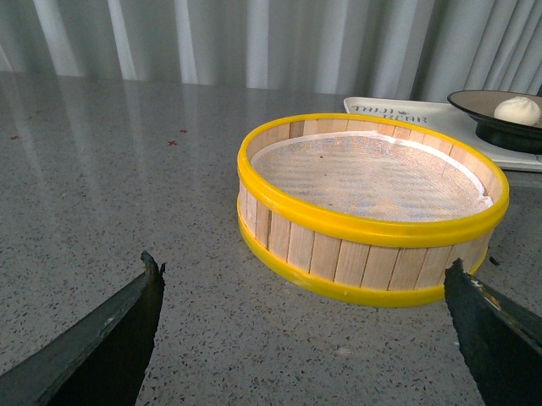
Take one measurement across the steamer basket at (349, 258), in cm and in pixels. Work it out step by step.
Physical size ≈ 17.9 cm
Edges: (240, 188), (492, 232)
Apparent size = sqrt((492 - 240)^2 + (232 - 188)^2) = 256 px
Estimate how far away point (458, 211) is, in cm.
29.0
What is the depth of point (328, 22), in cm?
67.7
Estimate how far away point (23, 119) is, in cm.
51.7
